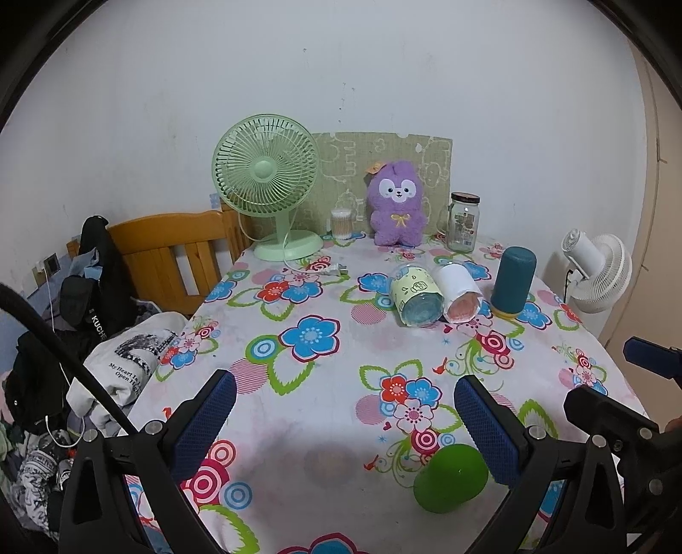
Operator: To shift a zoomed-in viewing window from the purple plush toy seen at column 399, row 210 over to the green desk fan seen at column 270, row 183, would the window move right or left?
Robot: left
Operator: If you cut the photo vertically between the small cotton-swab jar seen at column 342, row 224 and the white cup seen at column 459, row 292, would the white cup seen at column 459, row 292 be on the left-hand piece?
Robot: no
Operator: With depth measured from the camera, does `depth(the white cup seen at column 459, row 292) < depth(the small cotton-swab jar seen at column 342, row 224)` hold?
Robot: yes
Operator: If every pixel's x were replaced by width minus x, which side would the wooden chair seen at column 170, row 229 land on, left or right?
Robot: right
Operator: To centre the dark teal cup seen at column 512, row 282 in a zoomed-in view, which direction should the view window pan, right or left?
Robot: right
Operator: If a tool sweeps the wooden chair seen at column 170, row 229 rightward in the camera image, does the wooden chair seen at column 170, row 229 get closer to the white cup seen at column 459, row 292?
Robot: yes
